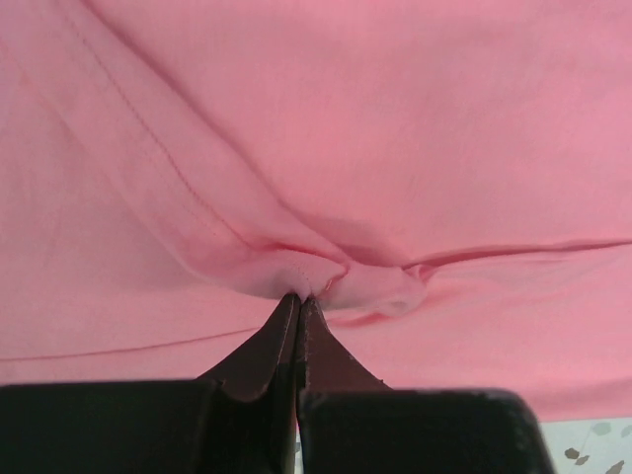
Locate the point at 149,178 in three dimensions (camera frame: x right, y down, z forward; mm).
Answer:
(-67, -24, 149)

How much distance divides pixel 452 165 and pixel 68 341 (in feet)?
0.63

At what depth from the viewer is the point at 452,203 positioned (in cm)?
17.2

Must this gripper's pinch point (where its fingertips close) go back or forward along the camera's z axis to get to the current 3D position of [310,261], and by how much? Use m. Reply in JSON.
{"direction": "forward", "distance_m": 0.019}

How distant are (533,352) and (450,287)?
7.3 centimetres

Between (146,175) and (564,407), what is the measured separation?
0.27 m

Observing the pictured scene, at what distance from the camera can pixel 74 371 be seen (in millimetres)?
185

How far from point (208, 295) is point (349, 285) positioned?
0.208 ft

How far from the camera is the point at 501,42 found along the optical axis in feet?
0.48

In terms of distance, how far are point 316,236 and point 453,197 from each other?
0.06m

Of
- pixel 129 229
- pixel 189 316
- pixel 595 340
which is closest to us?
pixel 129 229

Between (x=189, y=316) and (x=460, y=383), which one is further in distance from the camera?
(x=460, y=383)

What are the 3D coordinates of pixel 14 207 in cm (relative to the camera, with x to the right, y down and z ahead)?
(-12.2, -1.3, 15.1)

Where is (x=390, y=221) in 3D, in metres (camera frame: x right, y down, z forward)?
(0.030, -0.008, 0.172)

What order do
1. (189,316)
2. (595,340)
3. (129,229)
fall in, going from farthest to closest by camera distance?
1. (595,340)
2. (189,316)
3. (129,229)

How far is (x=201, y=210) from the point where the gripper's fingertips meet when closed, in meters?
0.06

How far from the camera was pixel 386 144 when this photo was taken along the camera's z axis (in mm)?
158

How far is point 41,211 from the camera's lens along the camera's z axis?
152 mm

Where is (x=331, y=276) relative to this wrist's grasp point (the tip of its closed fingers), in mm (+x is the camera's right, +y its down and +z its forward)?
(12, -9, 20)

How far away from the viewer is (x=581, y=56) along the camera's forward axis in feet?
0.50

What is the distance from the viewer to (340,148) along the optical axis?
0.514ft

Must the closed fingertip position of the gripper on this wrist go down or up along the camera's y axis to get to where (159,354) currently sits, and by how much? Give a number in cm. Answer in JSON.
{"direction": "down", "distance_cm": 3.1}

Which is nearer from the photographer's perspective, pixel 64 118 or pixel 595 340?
pixel 64 118

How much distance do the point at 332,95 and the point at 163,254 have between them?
9.6 cm

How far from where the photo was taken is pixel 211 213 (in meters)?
0.16

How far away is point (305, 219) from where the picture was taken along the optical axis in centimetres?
16.7

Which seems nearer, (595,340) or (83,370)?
(83,370)
